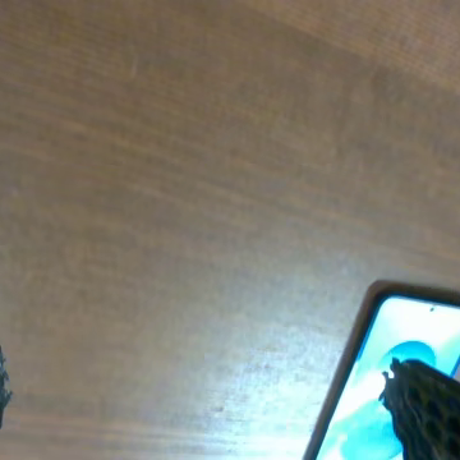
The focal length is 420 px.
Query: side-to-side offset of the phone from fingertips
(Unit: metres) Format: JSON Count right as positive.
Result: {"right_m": 0.134}
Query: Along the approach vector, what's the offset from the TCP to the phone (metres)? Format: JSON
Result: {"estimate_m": 0.140}
